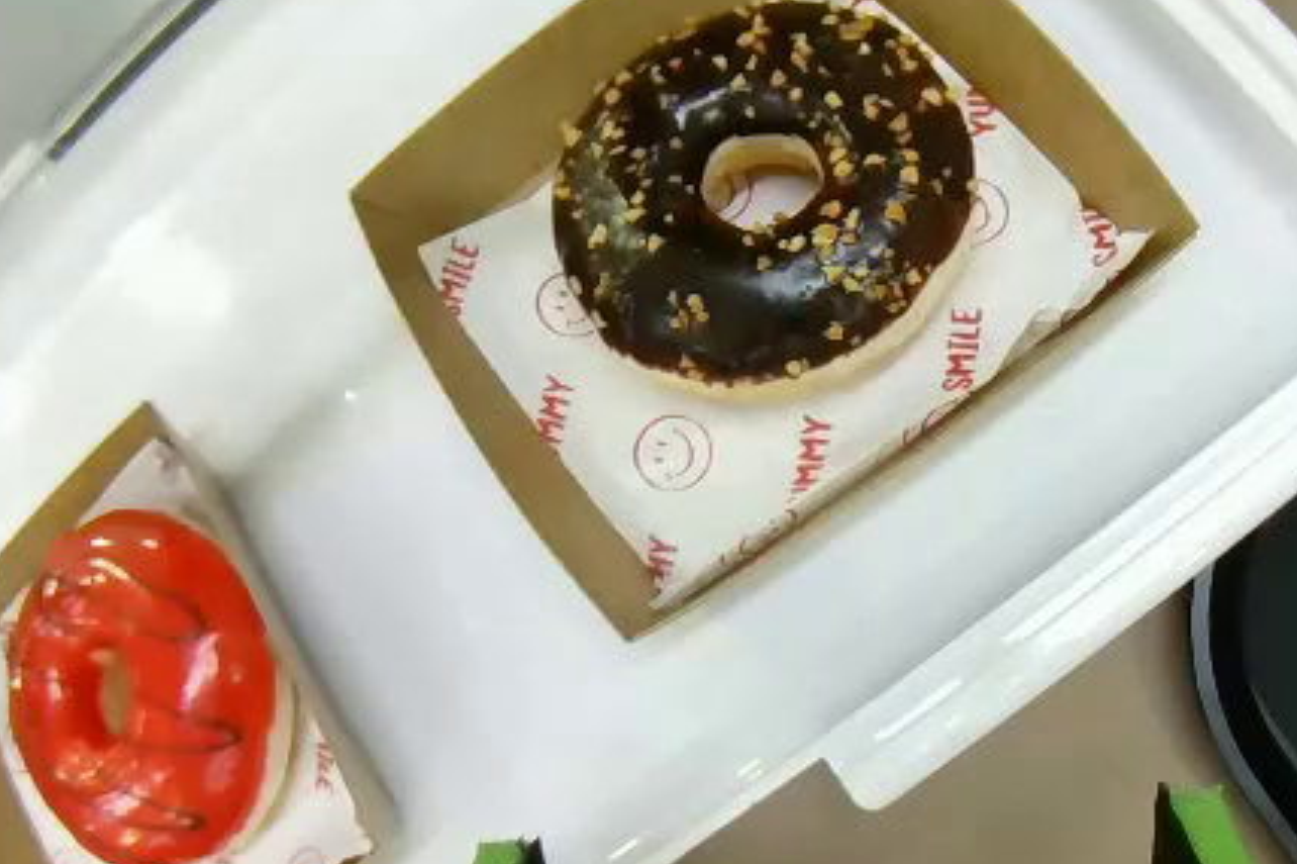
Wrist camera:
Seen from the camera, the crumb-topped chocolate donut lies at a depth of 9 inches.
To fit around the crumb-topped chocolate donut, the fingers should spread 4 inches.
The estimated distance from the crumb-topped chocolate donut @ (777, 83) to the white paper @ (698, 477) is 4 inches.
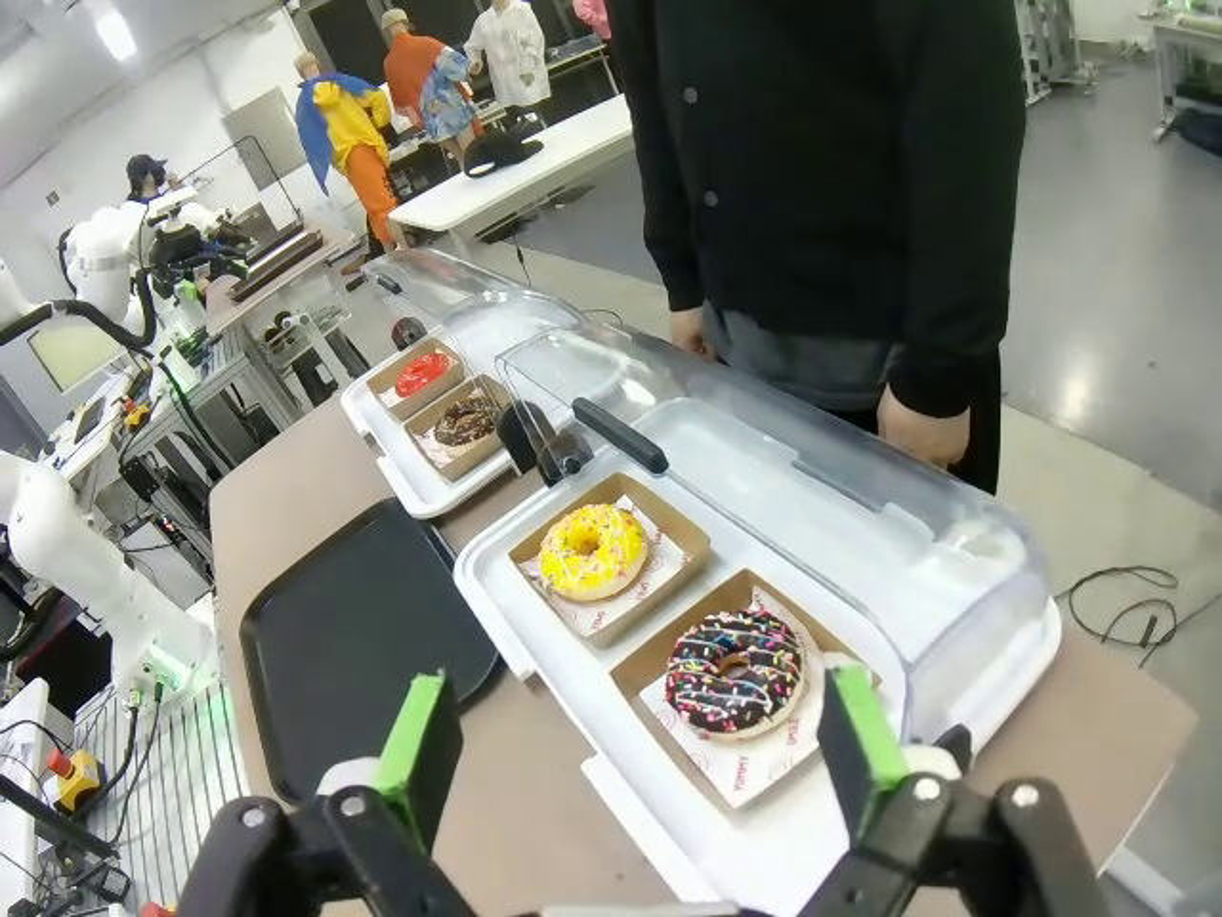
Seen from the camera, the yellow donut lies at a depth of 23 inches.
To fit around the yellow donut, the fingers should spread 4 inches.
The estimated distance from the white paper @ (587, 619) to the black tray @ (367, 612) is 10 inches.
